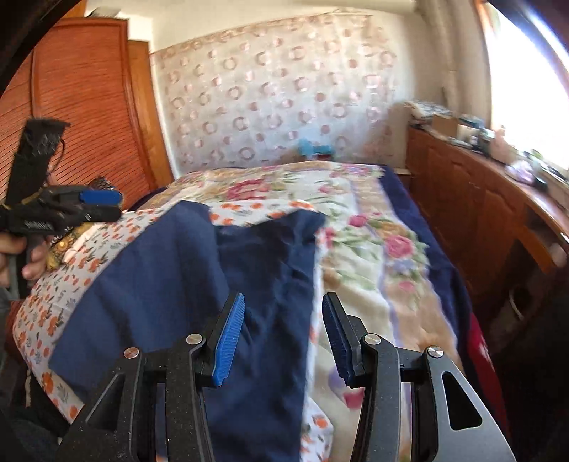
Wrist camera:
The front-to-back separation from the surface at 206,355 back to the surface at 239,86 is 152.6 cm.
The difference in camera distance, the surface at 257,81 minus the surface at 133,139, is 53.5 cm.
The offset in depth of the surface at 263,272 relative to the surface at 233,327 is 14.8 cm.
